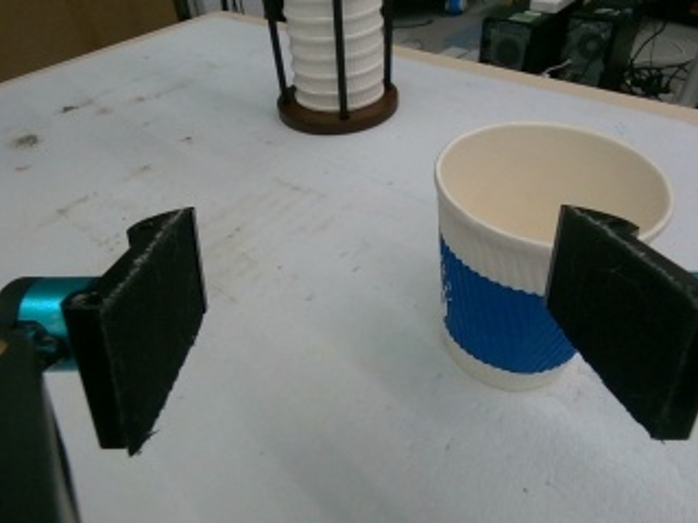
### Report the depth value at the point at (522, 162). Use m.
0.199 meters

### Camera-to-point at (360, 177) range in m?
0.337 meters

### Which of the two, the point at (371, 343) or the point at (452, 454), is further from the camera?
The point at (371, 343)

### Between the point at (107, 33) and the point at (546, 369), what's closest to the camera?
The point at (546, 369)

